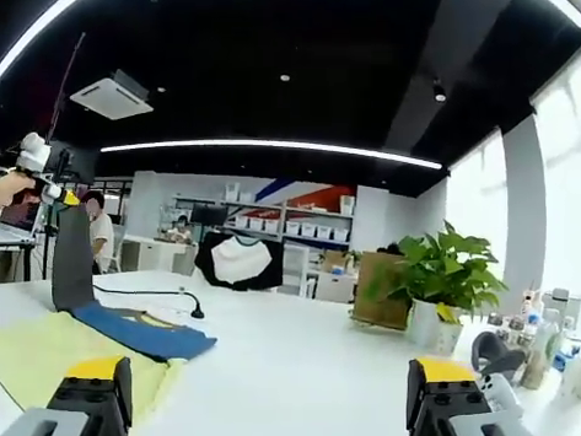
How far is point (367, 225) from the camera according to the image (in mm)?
5235

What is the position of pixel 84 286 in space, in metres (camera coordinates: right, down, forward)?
(-0.479, 0.149, 0.446)

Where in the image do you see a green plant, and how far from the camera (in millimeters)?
[439,283], 597 millimeters

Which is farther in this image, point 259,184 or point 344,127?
point 259,184

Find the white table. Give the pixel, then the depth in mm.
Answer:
(297, 380), 381 mm

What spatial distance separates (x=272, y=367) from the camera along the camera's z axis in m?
0.416

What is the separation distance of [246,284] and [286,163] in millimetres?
4560

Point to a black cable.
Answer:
[141, 291]

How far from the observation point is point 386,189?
212.51 inches

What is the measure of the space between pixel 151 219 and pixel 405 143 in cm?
553.2

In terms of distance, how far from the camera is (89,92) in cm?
223.3

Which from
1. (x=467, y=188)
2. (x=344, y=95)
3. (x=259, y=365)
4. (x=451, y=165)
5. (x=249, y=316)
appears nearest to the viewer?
(x=259, y=365)

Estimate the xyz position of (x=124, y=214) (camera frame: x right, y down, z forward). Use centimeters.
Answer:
(-412.9, -18.5, 554.6)

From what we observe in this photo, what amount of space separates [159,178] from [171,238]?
2126 mm

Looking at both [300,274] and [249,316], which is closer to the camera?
[249,316]

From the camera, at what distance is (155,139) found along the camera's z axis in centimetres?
451.2

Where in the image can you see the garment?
(89, 339)

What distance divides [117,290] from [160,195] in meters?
5.661

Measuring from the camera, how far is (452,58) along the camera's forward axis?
5.408 ft

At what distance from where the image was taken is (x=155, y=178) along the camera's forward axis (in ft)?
19.064

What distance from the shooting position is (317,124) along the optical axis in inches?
144.32
